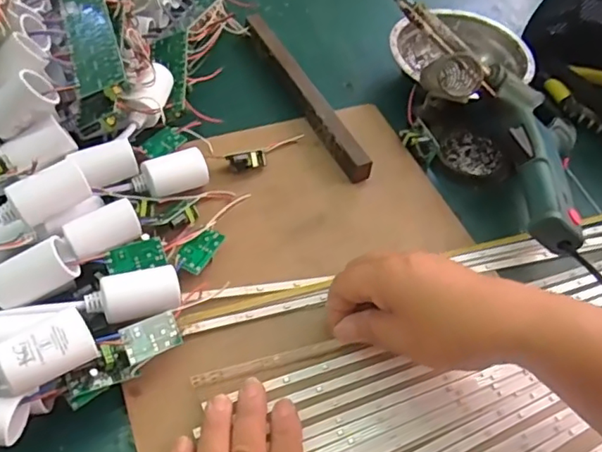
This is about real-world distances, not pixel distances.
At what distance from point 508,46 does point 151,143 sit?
0.339 metres

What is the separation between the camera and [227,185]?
42.6 cm

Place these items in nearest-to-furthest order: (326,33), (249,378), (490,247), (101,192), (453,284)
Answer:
(453,284) < (249,378) < (101,192) < (490,247) < (326,33)

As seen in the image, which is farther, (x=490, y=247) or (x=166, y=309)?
(x=490, y=247)

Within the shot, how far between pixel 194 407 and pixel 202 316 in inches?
2.24

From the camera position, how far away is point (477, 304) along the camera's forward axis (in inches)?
11.10

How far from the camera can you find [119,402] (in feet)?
1.057

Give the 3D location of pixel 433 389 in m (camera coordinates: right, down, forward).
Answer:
(0.081, 0.101, 0.345)

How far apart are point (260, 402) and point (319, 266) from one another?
0.358 feet

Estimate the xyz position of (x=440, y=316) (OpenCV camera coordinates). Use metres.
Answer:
(0.072, 0.047, 0.290)

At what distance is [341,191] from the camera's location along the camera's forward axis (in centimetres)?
43.8

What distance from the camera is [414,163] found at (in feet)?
1.516

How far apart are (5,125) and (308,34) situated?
1.028 ft

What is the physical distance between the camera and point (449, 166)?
463 millimetres

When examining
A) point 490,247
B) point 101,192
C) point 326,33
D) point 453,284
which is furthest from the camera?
point 326,33

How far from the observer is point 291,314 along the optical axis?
36.3cm

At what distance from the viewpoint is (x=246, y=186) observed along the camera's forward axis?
16.86 inches

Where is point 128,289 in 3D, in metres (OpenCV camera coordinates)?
(-0.100, 0.037, 0.323)

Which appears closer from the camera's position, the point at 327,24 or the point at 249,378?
the point at 249,378

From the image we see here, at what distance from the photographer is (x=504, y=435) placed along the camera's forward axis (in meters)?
0.331

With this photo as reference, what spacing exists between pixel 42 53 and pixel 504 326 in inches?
13.41

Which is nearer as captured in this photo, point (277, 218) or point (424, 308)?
point (424, 308)

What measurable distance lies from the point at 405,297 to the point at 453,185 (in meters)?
0.186
